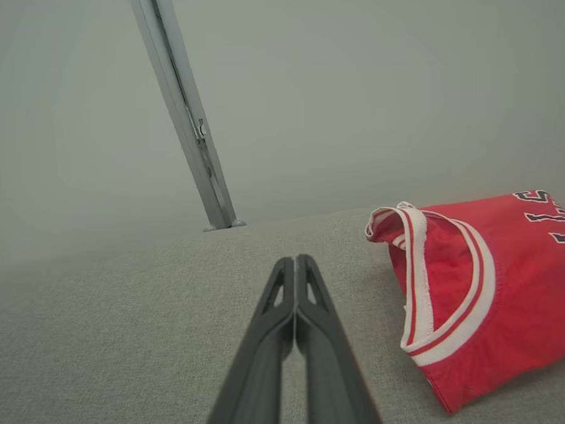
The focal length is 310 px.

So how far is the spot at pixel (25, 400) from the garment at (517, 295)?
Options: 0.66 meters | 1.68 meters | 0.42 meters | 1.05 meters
0.42 meters

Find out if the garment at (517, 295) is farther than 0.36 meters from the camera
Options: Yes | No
No

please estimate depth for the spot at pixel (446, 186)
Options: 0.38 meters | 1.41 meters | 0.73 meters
0.73 meters

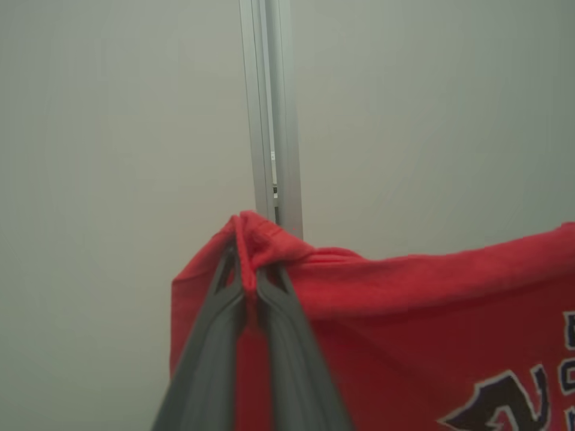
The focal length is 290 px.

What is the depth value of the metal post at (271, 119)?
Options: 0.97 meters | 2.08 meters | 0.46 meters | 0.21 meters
0.46 meters

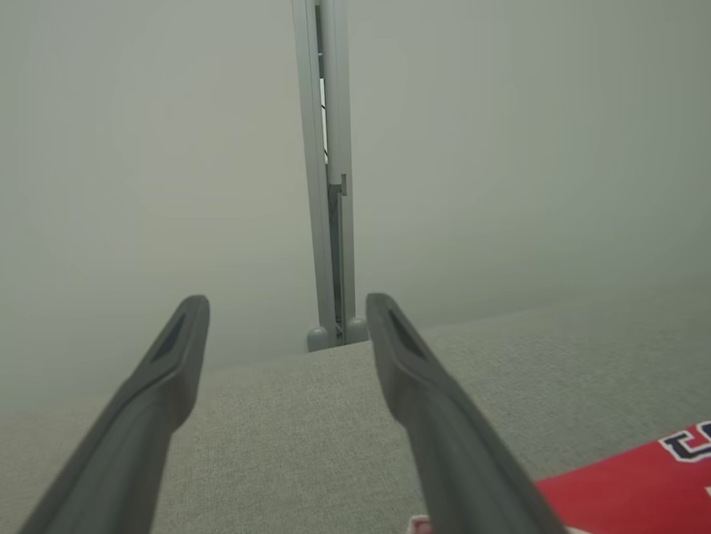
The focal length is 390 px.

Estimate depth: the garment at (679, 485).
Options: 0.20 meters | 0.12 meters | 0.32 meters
0.20 meters

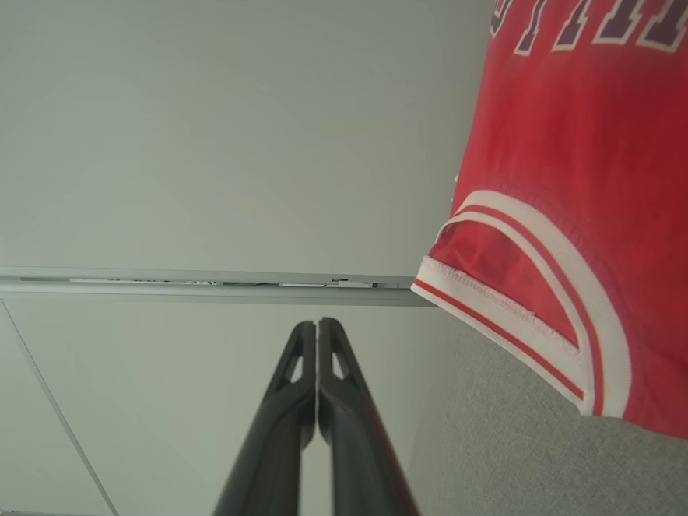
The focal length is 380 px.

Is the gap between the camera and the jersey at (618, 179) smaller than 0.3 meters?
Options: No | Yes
Yes

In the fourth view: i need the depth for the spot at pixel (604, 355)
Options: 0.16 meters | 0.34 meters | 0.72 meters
0.16 meters

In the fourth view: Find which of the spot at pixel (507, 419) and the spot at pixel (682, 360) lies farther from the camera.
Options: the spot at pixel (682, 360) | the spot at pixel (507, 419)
the spot at pixel (507, 419)

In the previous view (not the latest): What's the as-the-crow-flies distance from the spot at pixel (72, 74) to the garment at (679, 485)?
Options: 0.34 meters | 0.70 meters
0.70 meters

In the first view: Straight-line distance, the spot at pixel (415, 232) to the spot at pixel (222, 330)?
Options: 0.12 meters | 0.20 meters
0.20 meters

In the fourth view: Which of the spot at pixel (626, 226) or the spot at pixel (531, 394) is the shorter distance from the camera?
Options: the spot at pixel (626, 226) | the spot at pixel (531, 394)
the spot at pixel (626, 226)

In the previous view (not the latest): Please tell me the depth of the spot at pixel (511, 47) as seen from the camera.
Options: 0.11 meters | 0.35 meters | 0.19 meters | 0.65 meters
0.65 meters

